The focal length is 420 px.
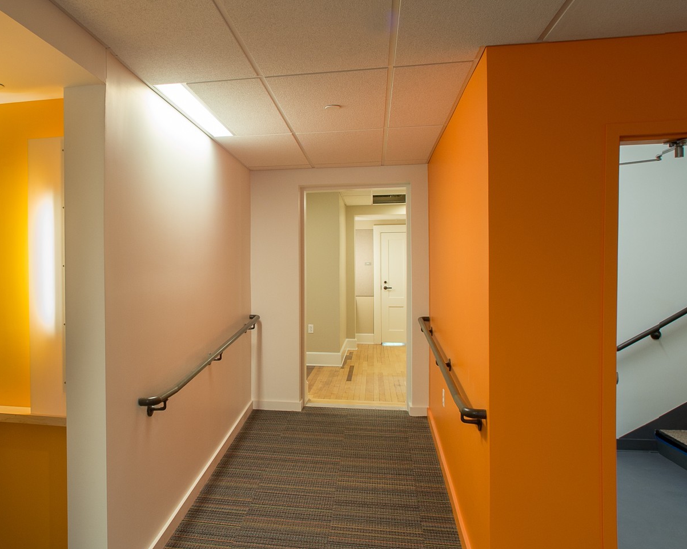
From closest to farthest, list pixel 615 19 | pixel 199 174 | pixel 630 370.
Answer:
pixel 615 19
pixel 199 174
pixel 630 370

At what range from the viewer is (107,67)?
1.90 meters

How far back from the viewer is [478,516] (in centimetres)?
208

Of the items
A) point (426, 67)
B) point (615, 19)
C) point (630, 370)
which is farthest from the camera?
point (630, 370)

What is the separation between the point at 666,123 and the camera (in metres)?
1.82

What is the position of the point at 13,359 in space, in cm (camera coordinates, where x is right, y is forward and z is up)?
(-178, 223, -46)

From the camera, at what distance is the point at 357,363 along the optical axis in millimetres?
6956

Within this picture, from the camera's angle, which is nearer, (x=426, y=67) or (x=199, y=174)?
(x=426, y=67)

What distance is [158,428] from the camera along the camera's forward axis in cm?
235

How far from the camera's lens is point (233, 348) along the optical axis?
392 centimetres

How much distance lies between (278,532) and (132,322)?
1.52 metres

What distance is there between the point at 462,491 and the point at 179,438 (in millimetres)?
1774

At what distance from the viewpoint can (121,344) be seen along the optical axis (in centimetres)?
200

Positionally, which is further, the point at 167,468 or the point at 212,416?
the point at 212,416

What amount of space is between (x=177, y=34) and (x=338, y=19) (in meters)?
0.68

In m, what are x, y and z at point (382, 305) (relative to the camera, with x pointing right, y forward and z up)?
(0.76, 8.53, -0.65)

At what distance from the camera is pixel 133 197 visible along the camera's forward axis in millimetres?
2144

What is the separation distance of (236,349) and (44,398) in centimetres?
193

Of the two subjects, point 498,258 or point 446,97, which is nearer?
point 498,258

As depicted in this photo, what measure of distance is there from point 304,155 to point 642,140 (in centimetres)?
267

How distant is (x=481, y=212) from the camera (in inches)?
79.6

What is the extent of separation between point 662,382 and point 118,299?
14.3 feet

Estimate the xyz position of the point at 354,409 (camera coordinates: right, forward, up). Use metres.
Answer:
(0.11, 4.60, -1.50)
